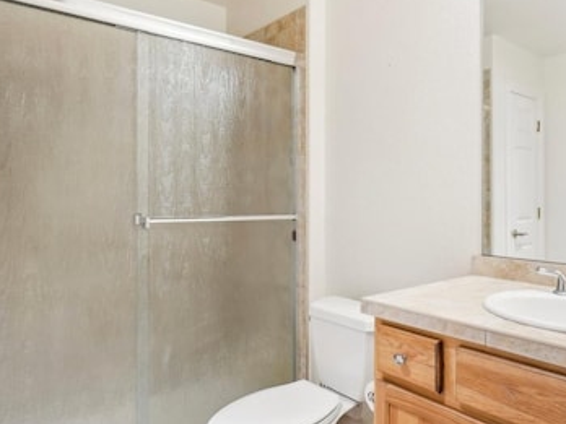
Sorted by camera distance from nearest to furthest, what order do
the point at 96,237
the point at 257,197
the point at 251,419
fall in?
the point at 251,419, the point at 96,237, the point at 257,197

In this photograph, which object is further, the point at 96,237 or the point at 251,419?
the point at 96,237

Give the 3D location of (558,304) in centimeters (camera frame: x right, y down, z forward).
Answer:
(74, 25, 112)

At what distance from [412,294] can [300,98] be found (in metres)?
1.34

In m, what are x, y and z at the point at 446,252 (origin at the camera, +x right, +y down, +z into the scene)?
(0.62, 0.15, 1.63)

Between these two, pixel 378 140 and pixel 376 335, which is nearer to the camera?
pixel 376 335

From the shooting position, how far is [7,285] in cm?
175

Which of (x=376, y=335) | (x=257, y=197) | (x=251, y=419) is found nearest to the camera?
(x=376, y=335)

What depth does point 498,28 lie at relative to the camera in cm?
145

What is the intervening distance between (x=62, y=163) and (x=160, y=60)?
0.55m

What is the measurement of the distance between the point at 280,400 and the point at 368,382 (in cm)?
32

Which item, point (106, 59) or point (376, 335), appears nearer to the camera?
point (376, 335)

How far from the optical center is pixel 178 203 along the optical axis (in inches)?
80.2

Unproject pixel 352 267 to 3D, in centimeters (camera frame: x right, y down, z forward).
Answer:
(33, 26, 209)

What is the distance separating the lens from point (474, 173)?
1528 millimetres

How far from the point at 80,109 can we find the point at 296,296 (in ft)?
4.00

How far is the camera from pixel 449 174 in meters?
1.62

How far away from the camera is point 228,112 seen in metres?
2.15

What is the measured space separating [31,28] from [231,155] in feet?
2.71

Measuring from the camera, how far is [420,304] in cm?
113

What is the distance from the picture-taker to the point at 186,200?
6.74 ft

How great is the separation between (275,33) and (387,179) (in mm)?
1088

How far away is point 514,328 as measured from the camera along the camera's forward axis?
0.88 metres
